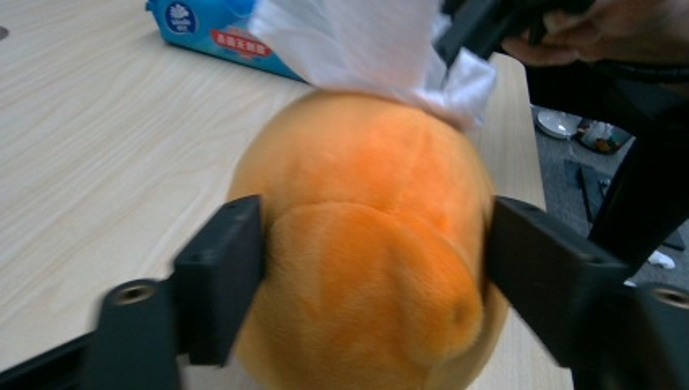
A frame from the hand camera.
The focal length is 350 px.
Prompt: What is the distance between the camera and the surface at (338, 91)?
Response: The range from the camera to the surface at (338, 91) is 11.0 cm.

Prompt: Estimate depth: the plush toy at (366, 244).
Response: The plush toy at (366, 244) is at a depth of 7.9 cm.

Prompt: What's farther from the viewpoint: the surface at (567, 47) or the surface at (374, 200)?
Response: Between the surface at (567, 47) and the surface at (374, 200), the object deeper in the scene is the surface at (567, 47).

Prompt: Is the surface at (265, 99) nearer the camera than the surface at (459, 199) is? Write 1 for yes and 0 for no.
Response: 0

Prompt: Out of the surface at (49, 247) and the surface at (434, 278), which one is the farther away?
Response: Between the surface at (49, 247) and the surface at (434, 278), the one lying at greater depth is the surface at (49, 247).

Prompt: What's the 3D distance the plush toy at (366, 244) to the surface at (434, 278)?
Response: The surface at (434, 278) lies at a distance from the plush toy at (366, 244) of about 1.6 cm.

